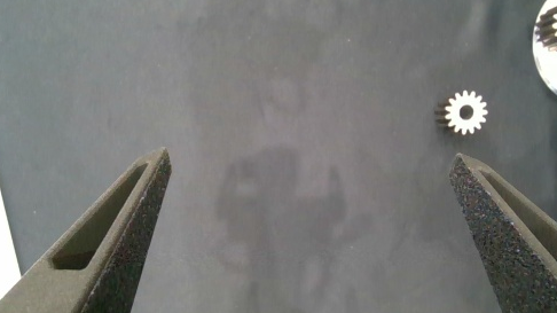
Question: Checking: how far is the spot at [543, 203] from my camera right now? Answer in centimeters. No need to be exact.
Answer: Its depth is about 40 cm.

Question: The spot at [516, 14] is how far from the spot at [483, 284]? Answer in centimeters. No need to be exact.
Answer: ~29 cm

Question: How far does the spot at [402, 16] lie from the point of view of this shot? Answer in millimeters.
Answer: 387 mm or so.

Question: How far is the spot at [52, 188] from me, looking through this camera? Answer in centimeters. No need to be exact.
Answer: Its depth is about 39 cm.

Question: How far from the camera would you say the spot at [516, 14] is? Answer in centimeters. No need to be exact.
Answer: The camera is 39 cm from the spot at [516, 14].

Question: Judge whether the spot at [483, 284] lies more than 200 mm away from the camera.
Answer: yep

